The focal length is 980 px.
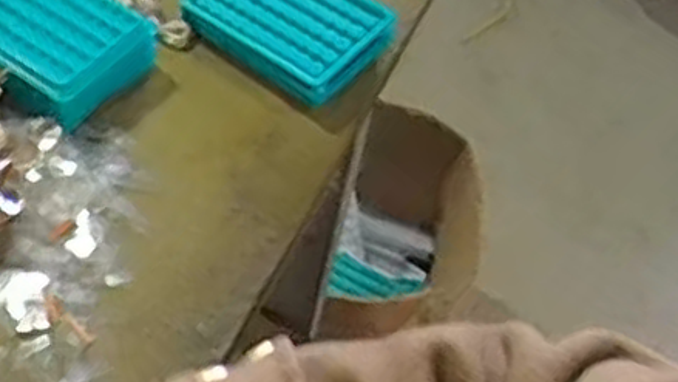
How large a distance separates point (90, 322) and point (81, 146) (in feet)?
0.421

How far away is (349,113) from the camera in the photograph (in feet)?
2.285

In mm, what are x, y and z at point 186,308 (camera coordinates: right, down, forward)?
(-90, 69, 578)

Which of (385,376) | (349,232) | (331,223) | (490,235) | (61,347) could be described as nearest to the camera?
(385,376)

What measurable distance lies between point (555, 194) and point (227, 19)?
1.077m

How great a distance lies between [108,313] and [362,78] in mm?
254

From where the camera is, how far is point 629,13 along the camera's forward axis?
185.0 centimetres

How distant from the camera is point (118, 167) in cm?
62.4

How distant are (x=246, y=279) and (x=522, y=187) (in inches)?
45.45

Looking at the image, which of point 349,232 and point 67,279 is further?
point 349,232

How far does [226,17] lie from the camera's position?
0.696 meters

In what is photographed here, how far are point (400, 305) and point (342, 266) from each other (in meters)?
0.218

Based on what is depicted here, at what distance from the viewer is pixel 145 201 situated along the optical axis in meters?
0.609

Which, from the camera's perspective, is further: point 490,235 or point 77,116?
point 490,235

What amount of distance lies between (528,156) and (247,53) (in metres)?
1.049

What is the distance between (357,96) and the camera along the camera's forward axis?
70.3 centimetres

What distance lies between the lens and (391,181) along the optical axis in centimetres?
135.1

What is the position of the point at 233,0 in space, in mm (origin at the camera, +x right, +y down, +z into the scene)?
(-76, -138, 706)

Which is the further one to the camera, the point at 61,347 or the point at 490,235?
the point at 490,235

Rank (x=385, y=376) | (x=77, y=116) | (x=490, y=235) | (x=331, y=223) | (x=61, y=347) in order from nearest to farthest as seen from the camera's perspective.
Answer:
(x=385, y=376), (x=61, y=347), (x=77, y=116), (x=331, y=223), (x=490, y=235)

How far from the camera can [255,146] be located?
65.6cm

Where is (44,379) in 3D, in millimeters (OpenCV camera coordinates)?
(-163, 104, 537)

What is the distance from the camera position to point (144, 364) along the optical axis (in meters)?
0.549
